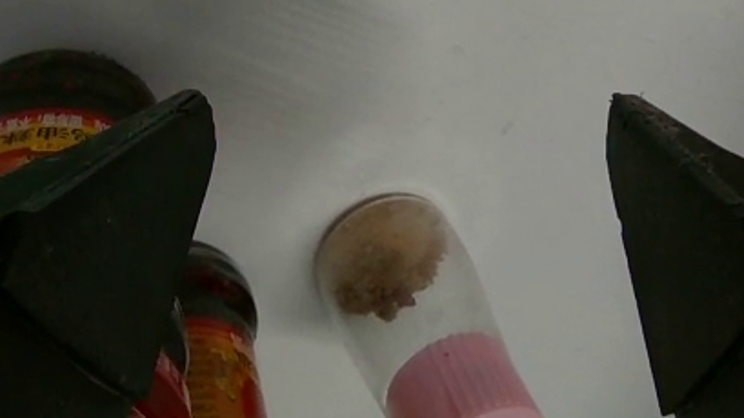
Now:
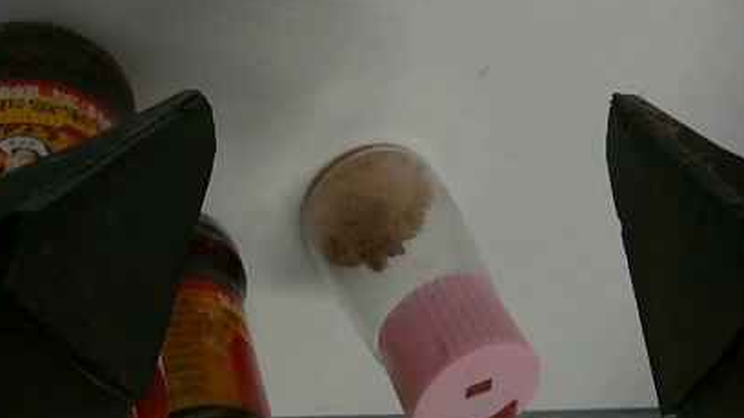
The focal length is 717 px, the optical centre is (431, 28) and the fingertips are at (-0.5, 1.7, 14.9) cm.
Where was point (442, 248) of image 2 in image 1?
[455, 303]
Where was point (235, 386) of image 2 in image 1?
out of view
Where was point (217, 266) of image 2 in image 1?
[230, 305]
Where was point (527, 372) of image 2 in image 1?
out of view
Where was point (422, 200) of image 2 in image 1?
[436, 252]
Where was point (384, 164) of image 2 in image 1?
[402, 213]
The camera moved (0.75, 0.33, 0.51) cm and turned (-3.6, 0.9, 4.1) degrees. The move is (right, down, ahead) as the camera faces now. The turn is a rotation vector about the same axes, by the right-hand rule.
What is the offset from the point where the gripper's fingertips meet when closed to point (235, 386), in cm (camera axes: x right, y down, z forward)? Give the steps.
In image 1: out of view, so can't triangulate
Depth by eye: about 21.5 cm
Right of the camera: about -6.0 cm
Down from the camera: about 10.9 cm
From the fingertips = (right, down, depth) - fingertips = (-6.0, 10.9, 21.5) - (-0.5, 1.7, 14.9) = (-5.5, 9.2, 6.6) cm
If I closed now, would that point be between the fingertips? no
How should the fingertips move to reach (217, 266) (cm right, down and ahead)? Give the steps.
In image 1: (230, 305)
Lens distortion: small
Corrected for the turn = (230, 305) rotated by (3.6, -0.9, -4.1) degrees = (241, 269)
Shift in x = 241 - 217 = 24 px
Pixels from centre = 241 - 431 = -190 px
Depth = (focal length * move right - pixels from centre * move ahead) / shift = (717 * 0.75 - (-190) * 0.51) / 24 = (537.75 - (-96.9)) / 24 = 634.65 / 24 = 26.4 cm
Right of the camera = (x - centre x) * depth / focal length = (217 - 431) * 26.4 / 717 = -7.9 cm
Down from the camera = (y - centre y) * depth / focal length = (266 - 28) * 26.4 / 717 = 8.8 cm
From the fingertips = (right, down, depth) - fingertips = (-7.9, 8.8, 26.4) - (-0.5, 1.7, 14.9) = (-7.4, 7.1, 11.5) cm
If I closed now, would that point be between the fingertips? no
